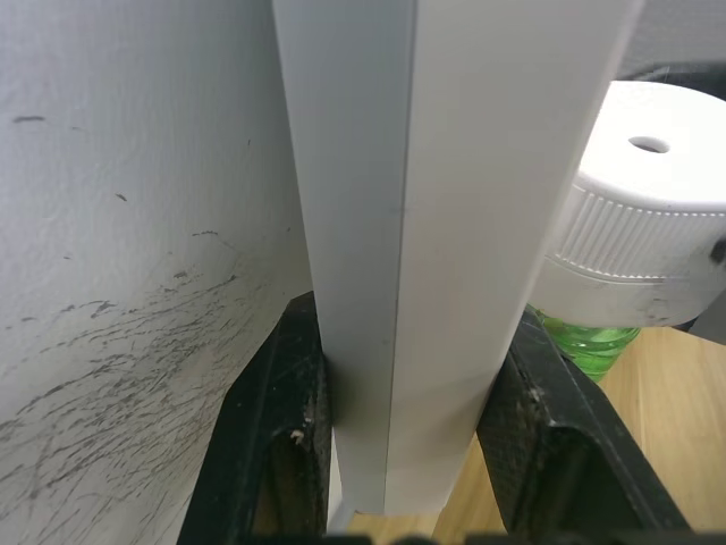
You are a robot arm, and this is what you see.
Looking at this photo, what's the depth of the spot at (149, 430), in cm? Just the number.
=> 10.1
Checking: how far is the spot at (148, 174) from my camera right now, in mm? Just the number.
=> 76
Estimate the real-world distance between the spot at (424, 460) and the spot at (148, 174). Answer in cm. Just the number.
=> 7.2
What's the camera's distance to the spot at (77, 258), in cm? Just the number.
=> 7.1
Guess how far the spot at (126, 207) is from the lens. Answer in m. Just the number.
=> 0.075
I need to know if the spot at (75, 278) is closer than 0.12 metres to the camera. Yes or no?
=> Yes
